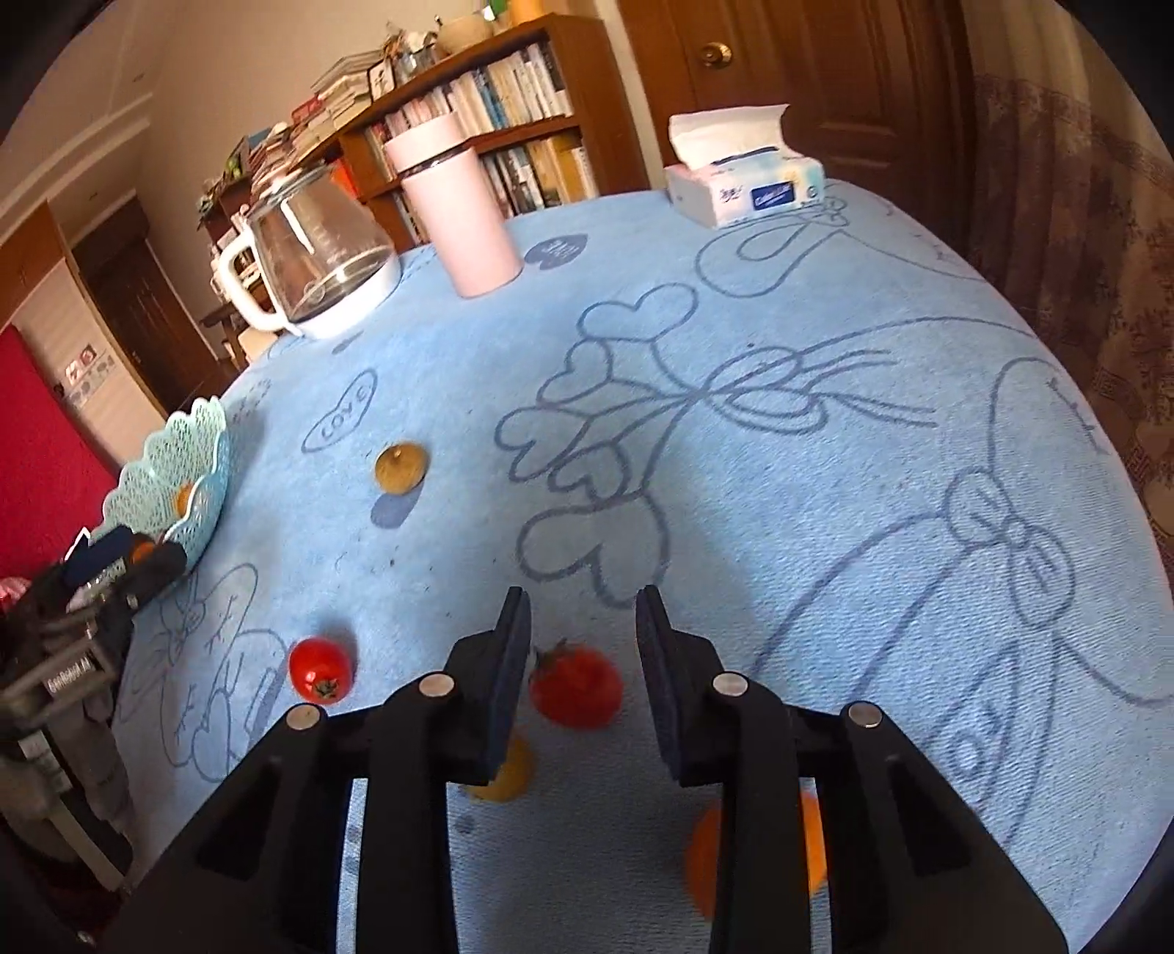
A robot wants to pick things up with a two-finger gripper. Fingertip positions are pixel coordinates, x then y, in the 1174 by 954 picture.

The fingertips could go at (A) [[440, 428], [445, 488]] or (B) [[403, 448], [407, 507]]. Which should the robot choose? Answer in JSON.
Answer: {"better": "B", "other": "misses"}

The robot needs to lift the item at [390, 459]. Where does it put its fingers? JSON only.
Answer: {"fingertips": [[381, 528], [429, 427]]}

